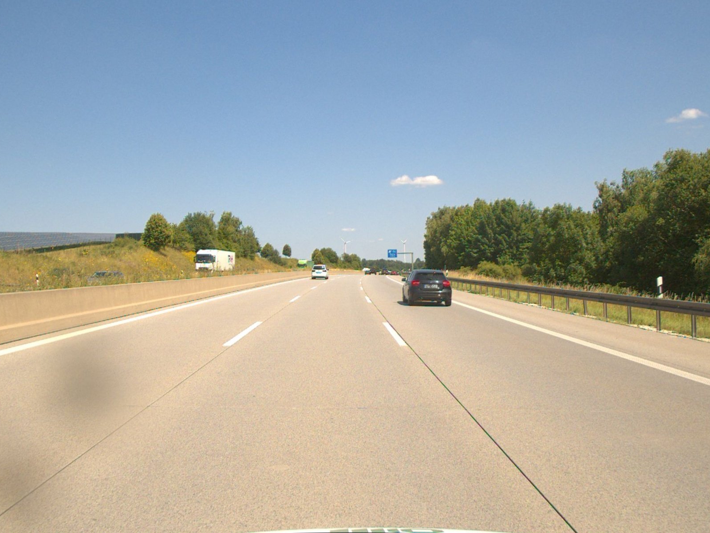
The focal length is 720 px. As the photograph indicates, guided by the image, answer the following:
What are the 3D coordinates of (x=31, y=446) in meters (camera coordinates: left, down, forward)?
(2.72, 1.44, 6.01)

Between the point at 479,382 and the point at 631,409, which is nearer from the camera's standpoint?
the point at 631,409

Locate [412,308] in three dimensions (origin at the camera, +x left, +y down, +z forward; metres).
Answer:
(-2.18, 1.49, 27.06)

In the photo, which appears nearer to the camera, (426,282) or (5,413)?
(5,413)

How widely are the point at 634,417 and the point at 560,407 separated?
0.80 meters

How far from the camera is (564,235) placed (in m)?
50.8

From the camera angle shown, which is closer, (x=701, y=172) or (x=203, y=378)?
(x=203, y=378)

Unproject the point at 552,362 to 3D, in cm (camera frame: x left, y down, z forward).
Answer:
(-327, 151, 1189)

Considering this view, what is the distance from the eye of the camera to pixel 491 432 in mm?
6779

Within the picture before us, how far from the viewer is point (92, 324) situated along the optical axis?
18190mm

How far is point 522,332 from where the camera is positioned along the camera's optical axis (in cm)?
1745

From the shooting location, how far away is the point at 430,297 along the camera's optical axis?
91.1 feet

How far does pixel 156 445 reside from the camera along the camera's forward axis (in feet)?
19.9

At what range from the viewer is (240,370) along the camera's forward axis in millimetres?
10499

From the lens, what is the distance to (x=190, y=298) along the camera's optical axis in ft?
99.9

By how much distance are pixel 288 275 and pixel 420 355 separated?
215ft

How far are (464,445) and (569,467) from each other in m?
1.00

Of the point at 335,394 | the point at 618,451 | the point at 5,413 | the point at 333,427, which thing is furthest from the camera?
the point at 335,394

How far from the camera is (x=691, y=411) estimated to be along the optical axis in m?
7.90

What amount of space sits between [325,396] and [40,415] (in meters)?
3.10

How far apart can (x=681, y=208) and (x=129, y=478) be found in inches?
1834

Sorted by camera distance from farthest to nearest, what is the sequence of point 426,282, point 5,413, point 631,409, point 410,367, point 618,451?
point 426,282, point 410,367, point 631,409, point 5,413, point 618,451

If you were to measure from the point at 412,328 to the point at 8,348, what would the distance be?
9.55 m
